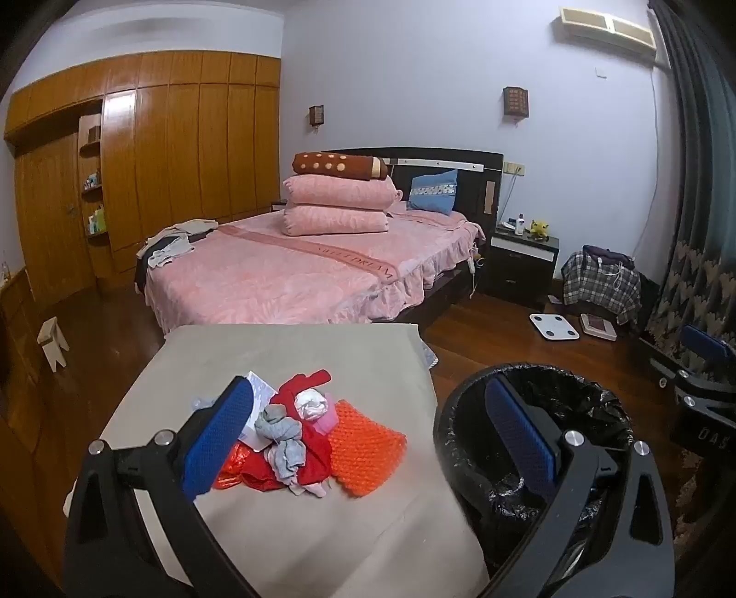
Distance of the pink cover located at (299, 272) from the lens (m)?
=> 1.049 m
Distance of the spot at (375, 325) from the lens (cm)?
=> 63.6 cm
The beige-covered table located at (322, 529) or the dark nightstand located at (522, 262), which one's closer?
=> The beige-covered table
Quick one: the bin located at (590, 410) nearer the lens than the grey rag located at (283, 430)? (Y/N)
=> N
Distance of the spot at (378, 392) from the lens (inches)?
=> 17.7 in
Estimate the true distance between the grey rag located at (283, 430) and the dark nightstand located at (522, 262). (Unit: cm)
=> 183.2 cm
